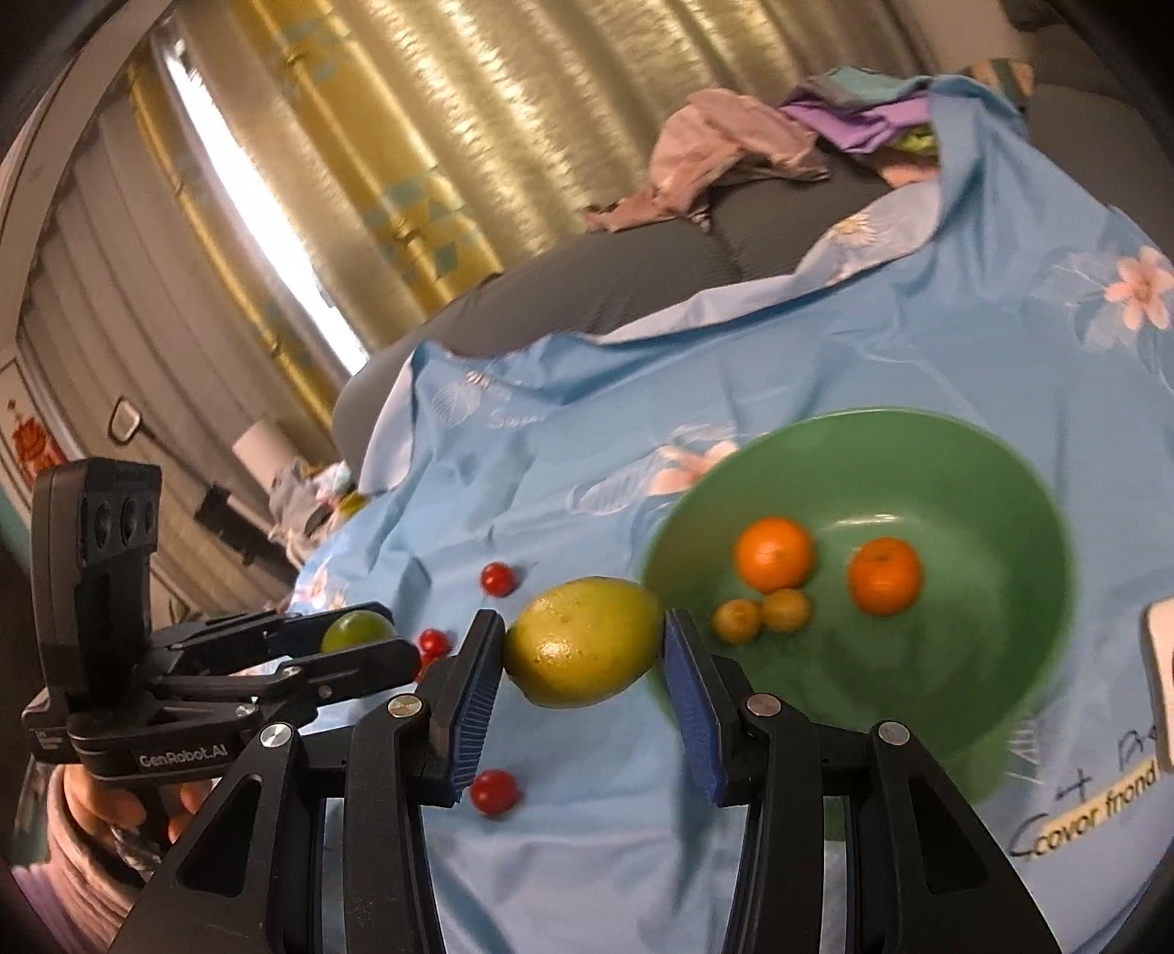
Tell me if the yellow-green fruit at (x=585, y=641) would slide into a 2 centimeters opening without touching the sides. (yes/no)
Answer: No.
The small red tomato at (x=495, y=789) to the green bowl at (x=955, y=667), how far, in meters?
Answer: Approx. 0.25 meters.
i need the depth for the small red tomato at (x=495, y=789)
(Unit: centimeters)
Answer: Approx. 22 centimeters.
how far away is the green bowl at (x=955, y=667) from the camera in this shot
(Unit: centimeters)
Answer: Approx. 15 centimeters.
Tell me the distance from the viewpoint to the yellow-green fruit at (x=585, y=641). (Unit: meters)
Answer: Approx. 0.10 meters.
